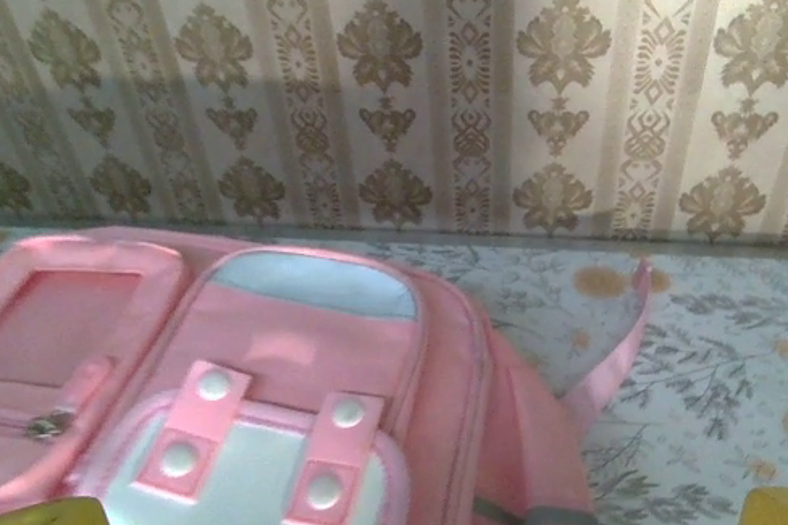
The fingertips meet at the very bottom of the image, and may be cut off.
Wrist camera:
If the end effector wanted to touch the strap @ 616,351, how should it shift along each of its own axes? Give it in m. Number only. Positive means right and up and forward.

[0.131, -0.144, 0.287]

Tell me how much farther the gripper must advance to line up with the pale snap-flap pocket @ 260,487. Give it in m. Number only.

0.114

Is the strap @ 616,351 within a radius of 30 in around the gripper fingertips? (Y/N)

Y

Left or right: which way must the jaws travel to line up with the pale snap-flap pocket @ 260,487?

left

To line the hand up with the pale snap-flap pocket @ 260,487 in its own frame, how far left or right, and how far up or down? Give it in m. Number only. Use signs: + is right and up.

[-0.060, -0.098]

